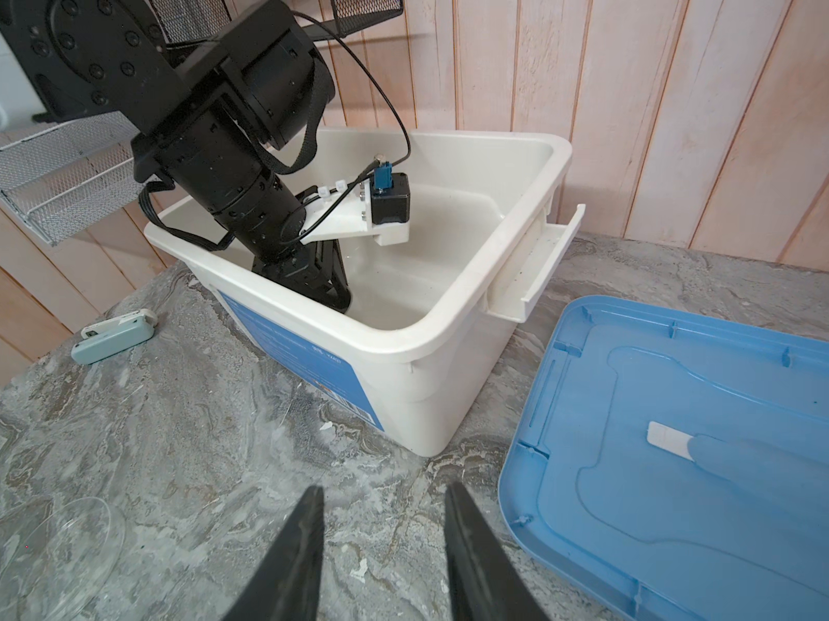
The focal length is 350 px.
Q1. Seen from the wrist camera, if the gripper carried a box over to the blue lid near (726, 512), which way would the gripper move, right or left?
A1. right

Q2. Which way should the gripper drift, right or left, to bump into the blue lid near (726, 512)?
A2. right

